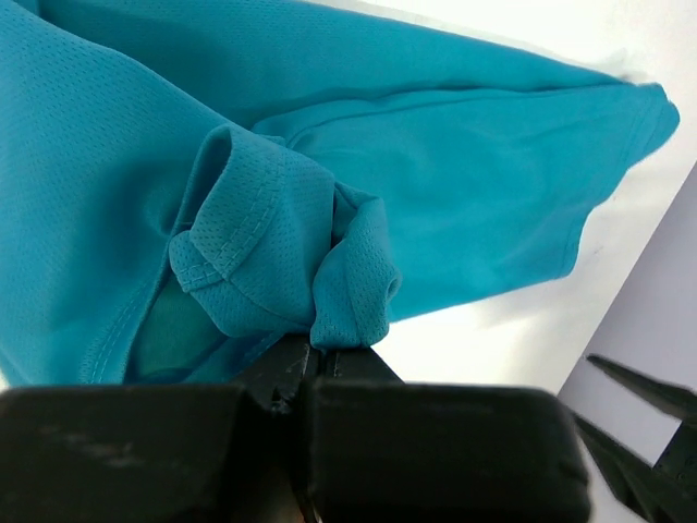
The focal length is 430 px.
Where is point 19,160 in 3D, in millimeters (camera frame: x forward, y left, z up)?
(117, 91, 29)

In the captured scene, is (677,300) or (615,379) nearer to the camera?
(615,379)

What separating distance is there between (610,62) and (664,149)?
17.1cm

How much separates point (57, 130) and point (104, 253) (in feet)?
0.122

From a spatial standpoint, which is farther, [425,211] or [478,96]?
[425,211]

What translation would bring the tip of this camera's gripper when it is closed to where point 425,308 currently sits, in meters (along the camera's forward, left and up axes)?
(0.161, -0.062, -0.015)

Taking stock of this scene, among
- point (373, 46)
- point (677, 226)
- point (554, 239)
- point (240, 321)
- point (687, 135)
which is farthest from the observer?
point (677, 226)

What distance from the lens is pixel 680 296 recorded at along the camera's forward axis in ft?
1.731

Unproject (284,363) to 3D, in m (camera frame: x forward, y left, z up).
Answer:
(0.091, 0.014, -0.021)

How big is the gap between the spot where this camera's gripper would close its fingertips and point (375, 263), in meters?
0.048

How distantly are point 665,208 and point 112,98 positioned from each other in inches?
22.41

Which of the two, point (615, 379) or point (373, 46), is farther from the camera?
point (615, 379)

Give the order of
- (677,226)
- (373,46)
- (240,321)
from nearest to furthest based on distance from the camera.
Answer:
(240,321) < (373,46) < (677,226)

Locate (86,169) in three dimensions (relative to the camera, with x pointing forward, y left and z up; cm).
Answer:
(11.9, 7.4, 2.7)

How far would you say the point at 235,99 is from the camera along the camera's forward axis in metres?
0.169

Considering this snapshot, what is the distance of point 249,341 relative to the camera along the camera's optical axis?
0.119m

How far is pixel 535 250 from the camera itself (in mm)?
343

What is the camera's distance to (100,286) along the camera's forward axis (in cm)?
13.4

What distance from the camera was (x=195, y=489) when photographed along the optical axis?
0.100 ft

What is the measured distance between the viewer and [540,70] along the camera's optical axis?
9.57 inches

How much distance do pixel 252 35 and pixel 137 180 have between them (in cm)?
7.2

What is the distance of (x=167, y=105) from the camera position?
0.396 feet

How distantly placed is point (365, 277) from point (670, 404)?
228 millimetres

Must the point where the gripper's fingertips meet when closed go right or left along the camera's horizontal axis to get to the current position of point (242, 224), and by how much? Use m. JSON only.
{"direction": "left", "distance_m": 0.020}

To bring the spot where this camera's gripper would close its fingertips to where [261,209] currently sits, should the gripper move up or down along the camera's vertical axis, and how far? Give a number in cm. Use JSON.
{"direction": "up", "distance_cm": 3.0}

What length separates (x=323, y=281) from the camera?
0.357 ft
